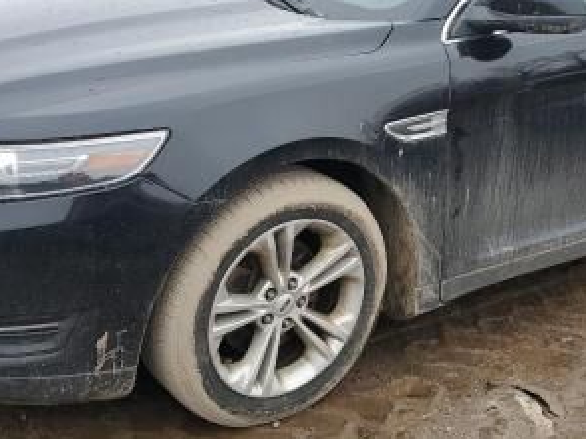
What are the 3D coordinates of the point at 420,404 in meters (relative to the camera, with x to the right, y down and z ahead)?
(0.40, 0.57, 3.25)

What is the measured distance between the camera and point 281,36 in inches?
118

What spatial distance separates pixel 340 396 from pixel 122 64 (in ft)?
4.11

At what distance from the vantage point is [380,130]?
9.76ft

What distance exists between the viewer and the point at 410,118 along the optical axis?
3.03 metres

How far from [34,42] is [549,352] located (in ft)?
6.57

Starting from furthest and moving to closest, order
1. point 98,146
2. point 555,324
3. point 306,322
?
point 555,324, point 306,322, point 98,146

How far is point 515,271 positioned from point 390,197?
2.09 feet

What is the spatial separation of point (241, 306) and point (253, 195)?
326 mm

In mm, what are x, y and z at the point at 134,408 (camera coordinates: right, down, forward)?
(-471, 560, 3153)

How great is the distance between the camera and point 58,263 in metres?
2.59

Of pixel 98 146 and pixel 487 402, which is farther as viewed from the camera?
pixel 487 402

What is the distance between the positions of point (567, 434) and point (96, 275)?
1.51 meters

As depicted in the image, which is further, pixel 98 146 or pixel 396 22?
pixel 396 22

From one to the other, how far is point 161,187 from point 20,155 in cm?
35

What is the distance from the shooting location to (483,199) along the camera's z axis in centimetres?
328

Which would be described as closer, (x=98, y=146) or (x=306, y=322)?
(x=98, y=146)

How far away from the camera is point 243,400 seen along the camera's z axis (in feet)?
9.78

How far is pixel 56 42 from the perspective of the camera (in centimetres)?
292

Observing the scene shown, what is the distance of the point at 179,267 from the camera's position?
273 cm

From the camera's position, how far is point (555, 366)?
11.5 feet

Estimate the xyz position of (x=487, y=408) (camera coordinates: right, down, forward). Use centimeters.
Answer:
(61, 59, 324)

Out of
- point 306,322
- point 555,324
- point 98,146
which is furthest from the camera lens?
point 555,324
